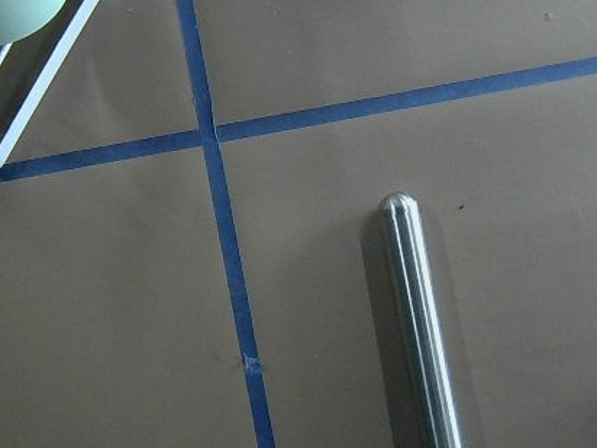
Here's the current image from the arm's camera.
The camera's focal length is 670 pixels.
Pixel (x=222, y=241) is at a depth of 39 cm.
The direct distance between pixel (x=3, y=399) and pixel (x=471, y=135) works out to 31 cm.
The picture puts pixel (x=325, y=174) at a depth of 39 cm.
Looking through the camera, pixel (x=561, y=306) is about 39 cm away.
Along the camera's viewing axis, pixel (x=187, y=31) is 39 cm out.
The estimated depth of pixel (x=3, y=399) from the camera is 40 cm.
